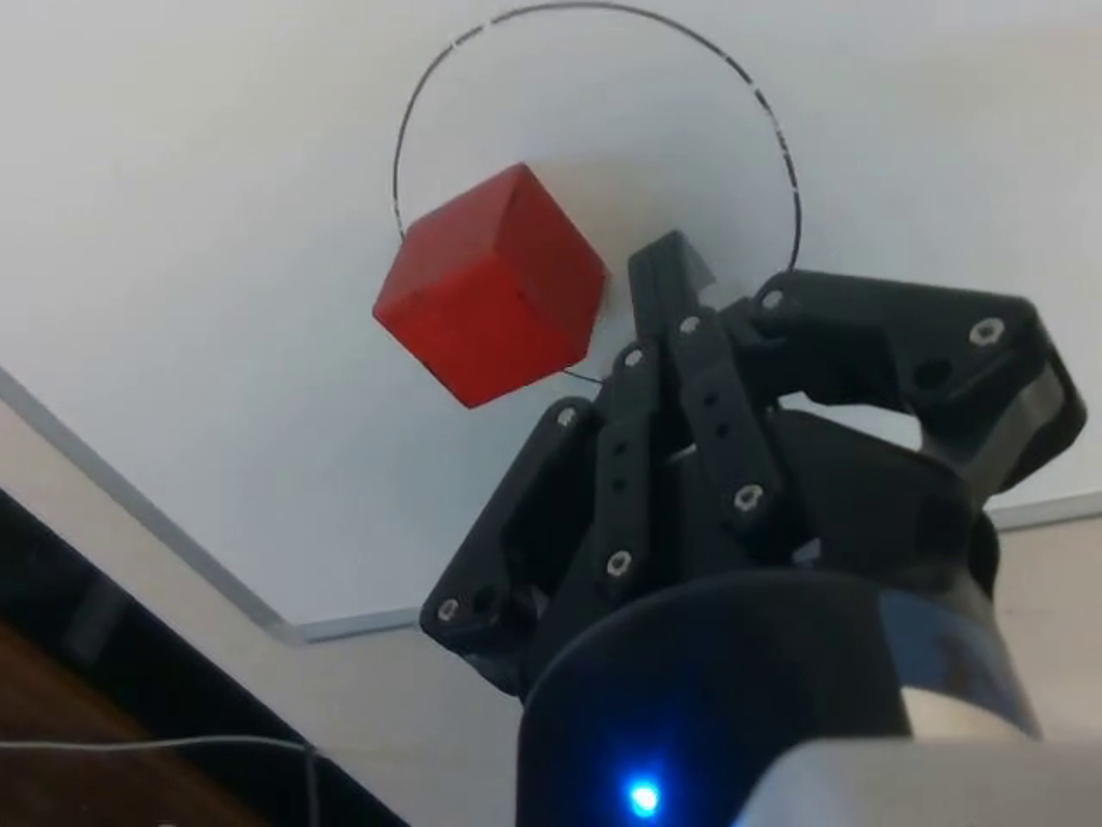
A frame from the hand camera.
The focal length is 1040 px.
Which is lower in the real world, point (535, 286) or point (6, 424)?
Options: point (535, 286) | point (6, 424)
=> point (6, 424)
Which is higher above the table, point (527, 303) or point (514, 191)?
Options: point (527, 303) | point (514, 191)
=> point (527, 303)
